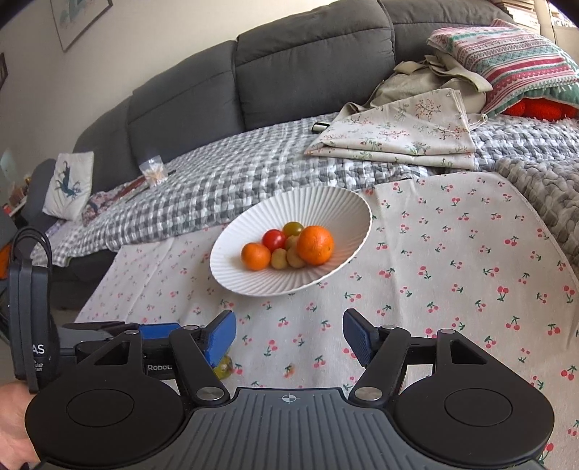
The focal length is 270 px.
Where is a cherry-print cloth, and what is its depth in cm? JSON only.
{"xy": [457, 252], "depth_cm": 26.3}
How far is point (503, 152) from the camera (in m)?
0.335
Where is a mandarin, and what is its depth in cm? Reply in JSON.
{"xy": [314, 247], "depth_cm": 28.7}
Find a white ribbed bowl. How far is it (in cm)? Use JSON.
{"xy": [338, 209], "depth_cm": 36.7}
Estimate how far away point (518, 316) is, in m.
0.174
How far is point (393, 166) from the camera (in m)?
0.397
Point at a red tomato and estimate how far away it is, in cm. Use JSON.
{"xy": [274, 239], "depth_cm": 35.0}
